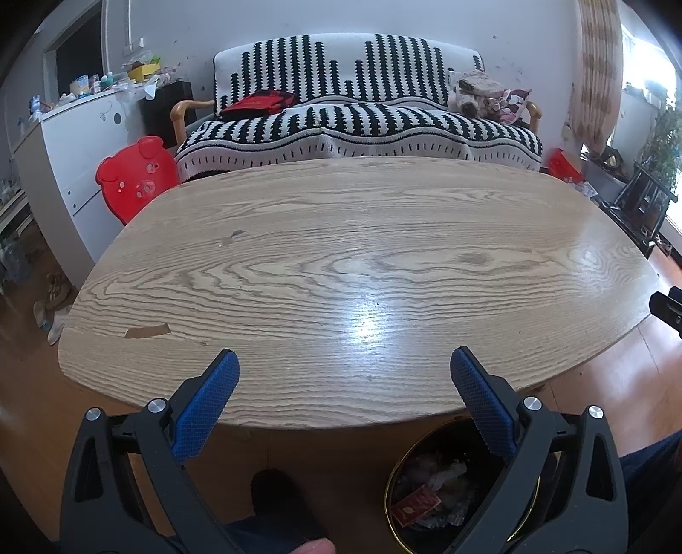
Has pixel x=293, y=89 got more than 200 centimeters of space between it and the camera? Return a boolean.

false

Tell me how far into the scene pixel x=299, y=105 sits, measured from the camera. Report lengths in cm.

Pixel x=299, y=105 sits about 112.7 centimeters away.

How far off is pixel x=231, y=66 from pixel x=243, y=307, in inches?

Estimated: 59.4 inches.

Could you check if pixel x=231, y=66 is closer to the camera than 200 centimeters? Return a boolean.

true

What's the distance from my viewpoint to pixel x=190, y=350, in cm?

About 21.3 centimeters.

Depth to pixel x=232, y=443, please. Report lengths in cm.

50.6 centimeters from the camera.

